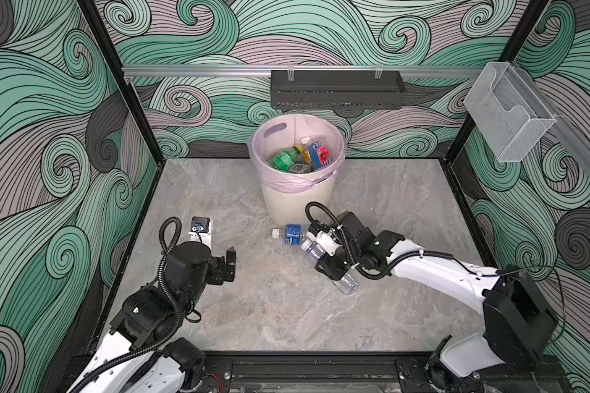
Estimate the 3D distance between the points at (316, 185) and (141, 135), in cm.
72.7
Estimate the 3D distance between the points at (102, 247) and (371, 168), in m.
0.959
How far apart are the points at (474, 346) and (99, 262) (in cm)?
95.8
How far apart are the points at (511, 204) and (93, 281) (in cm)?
126.1
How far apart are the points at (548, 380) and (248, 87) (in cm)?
114.9
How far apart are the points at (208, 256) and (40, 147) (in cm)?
49.8
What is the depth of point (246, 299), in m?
0.874
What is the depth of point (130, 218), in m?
1.069
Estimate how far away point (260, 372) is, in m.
0.772
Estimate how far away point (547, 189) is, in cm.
80.9
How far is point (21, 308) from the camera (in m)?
0.640
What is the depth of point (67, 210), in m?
0.773
